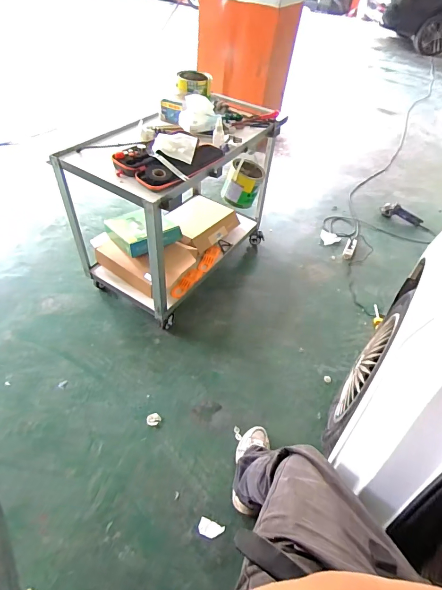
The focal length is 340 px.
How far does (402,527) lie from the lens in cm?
65.6

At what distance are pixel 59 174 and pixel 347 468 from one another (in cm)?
132.8

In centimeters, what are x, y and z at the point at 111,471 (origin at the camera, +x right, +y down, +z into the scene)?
(-38.3, 61.8, 119.5)

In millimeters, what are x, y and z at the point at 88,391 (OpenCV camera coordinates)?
(-541, 391, 1386)

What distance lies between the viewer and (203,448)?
1.297 meters

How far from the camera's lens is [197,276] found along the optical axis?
1.720 meters

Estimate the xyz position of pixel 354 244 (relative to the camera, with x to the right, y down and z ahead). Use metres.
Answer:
(0.827, -0.312, 2.112)

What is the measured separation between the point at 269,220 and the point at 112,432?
1569 mm

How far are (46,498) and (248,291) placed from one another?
1204 millimetres

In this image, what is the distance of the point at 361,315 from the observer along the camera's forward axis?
1.800m

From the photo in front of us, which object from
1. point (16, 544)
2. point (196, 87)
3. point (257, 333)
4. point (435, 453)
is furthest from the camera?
point (257, 333)

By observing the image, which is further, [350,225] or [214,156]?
[350,225]

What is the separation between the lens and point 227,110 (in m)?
1.610

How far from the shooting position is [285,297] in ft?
5.738

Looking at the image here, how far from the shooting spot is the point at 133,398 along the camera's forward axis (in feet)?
4.671

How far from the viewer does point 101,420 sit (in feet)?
4.374

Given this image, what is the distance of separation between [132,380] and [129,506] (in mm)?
477

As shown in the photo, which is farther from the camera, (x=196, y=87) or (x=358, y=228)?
(x=358, y=228)

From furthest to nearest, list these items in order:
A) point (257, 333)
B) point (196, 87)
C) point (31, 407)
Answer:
1. point (257, 333)
2. point (196, 87)
3. point (31, 407)

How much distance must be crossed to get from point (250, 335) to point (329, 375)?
1.364 feet

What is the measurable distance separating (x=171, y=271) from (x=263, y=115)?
34.42 inches

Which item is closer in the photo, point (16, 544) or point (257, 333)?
point (16, 544)

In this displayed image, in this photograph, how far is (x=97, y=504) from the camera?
112.0 cm
